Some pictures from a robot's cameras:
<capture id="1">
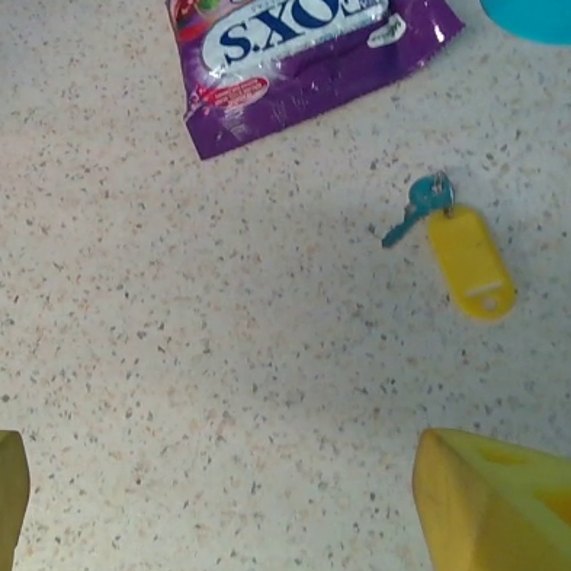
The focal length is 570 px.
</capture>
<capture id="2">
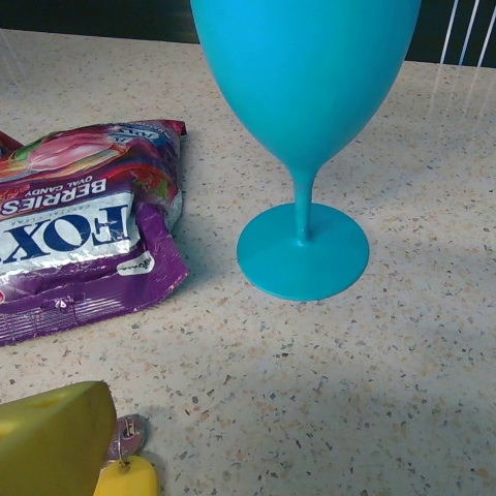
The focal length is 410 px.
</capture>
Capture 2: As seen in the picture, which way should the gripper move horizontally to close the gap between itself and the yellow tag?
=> Left.
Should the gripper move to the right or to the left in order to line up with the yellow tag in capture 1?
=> Right.
